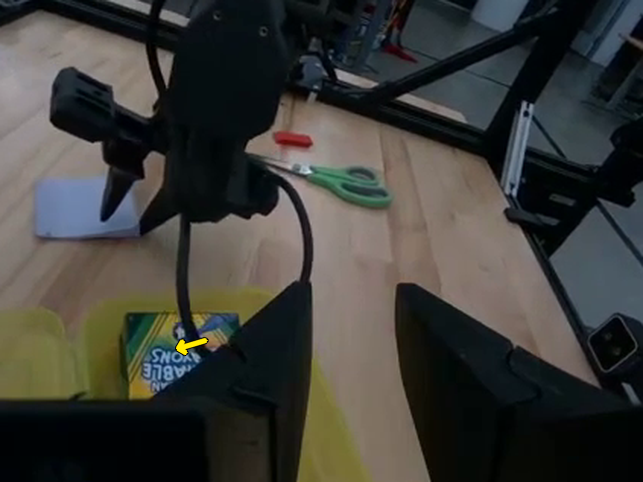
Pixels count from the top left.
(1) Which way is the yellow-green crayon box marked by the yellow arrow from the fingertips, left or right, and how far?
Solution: left 0.091 m
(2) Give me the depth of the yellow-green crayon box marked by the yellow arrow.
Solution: 0.292 m
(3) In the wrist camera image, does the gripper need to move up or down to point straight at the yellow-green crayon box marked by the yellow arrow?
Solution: down
